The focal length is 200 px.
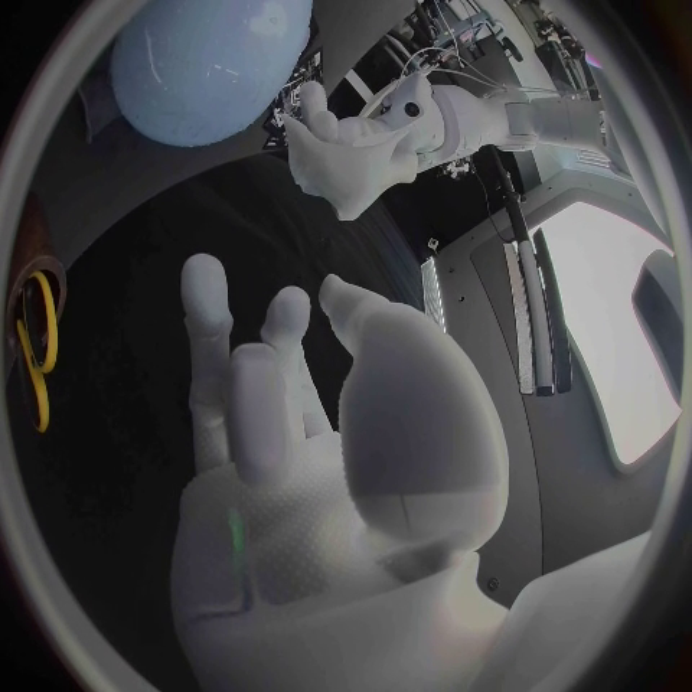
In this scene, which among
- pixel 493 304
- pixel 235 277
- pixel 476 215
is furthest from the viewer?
pixel 476 215

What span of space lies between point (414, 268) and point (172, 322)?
2777mm

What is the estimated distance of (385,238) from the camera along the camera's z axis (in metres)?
1.96

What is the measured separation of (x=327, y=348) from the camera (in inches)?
34.42

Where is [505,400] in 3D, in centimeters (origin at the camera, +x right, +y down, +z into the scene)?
(131.9, 35.3, 119.7)

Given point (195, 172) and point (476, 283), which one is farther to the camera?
point (476, 283)

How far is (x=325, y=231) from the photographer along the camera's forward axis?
109.5 centimetres

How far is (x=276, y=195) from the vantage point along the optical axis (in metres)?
0.85

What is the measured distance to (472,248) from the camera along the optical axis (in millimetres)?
2267

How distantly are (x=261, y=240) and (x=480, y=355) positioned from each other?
1.91 metres

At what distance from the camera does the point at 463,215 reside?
2.33 m

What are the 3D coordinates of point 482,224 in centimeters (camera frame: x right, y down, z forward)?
(216.4, -148.0, 227.7)

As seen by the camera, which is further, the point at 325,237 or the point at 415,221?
the point at 415,221

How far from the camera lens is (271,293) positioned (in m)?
0.70

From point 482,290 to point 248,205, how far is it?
2.33 metres

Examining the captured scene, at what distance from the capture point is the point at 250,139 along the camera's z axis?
34.0 cm

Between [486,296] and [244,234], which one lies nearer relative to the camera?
[244,234]

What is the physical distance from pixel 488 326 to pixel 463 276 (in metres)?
0.83

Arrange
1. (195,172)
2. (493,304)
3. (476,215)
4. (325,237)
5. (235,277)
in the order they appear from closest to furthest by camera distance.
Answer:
(195,172) → (235,277) → (325,237) → (493,304) → (476,215)

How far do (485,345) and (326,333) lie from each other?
1606 millimetres

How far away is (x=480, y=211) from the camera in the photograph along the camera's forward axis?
2.16 meters

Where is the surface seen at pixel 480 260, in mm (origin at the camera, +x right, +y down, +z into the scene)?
(1829, -887, 2049)

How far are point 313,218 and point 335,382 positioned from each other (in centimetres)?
76.4
